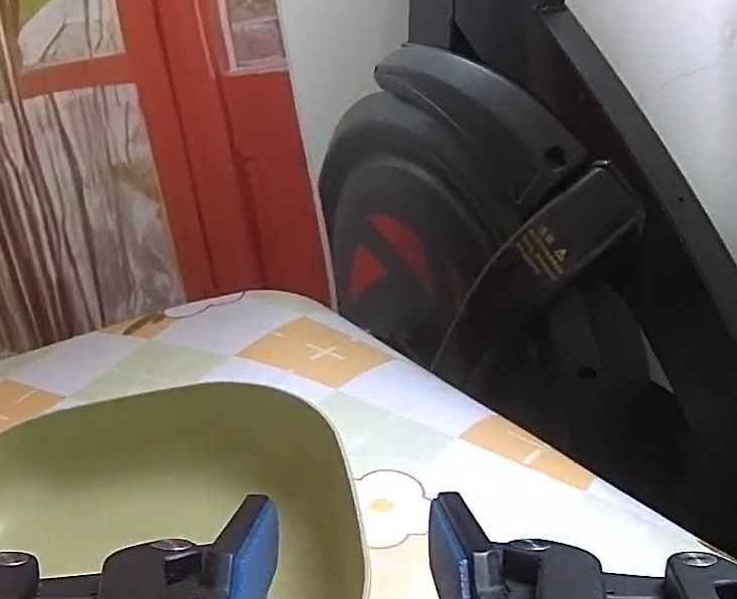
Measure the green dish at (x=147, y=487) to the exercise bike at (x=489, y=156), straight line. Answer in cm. Around 33.2 centimeters.
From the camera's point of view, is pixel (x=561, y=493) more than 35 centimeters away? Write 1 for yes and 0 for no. 0
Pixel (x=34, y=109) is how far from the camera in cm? Around 45.8 centimeters.
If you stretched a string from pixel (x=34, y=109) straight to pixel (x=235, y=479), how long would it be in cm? Around 33.1 centimeters.
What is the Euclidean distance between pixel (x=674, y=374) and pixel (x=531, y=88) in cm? Around 20.0 centimeters.
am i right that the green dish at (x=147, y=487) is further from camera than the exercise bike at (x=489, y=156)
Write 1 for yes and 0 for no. 0
